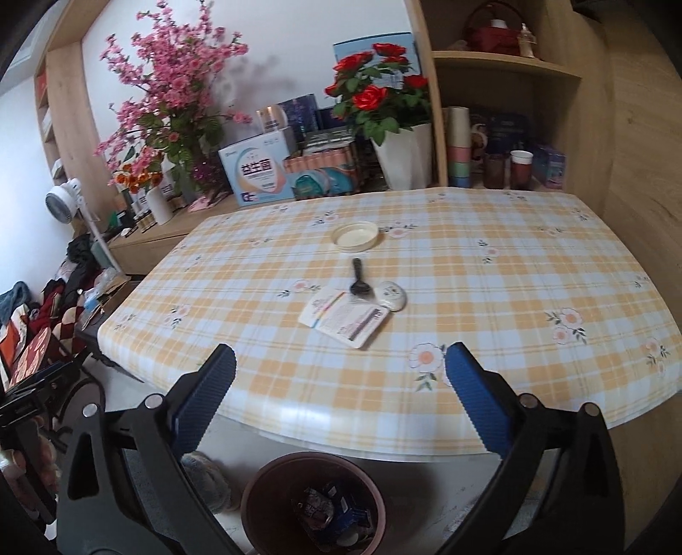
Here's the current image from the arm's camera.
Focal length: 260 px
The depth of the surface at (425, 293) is 34.6 centimetres.
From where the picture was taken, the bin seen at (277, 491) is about 39.4 centimetres away.
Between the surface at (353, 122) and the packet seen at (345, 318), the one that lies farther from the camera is the surface at (353, 122).
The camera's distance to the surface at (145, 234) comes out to 110.0 centimetres.
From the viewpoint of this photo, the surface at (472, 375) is 8.1 centimetres away.
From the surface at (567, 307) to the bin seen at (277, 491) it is 61.4 centimetres.
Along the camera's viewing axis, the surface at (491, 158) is 58.8 centimetres out.
